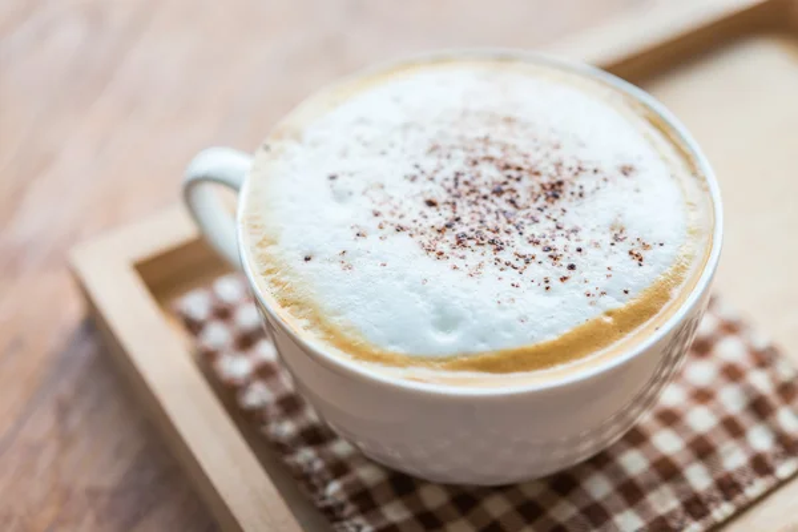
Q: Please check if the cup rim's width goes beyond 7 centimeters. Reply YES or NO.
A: YES
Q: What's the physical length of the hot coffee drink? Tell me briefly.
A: 10.2 centimeters, roughly.
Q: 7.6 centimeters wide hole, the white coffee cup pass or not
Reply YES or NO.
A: NO
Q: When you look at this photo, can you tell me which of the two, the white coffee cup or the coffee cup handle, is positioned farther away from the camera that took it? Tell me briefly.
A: The coffee cup handle, it's more distant.
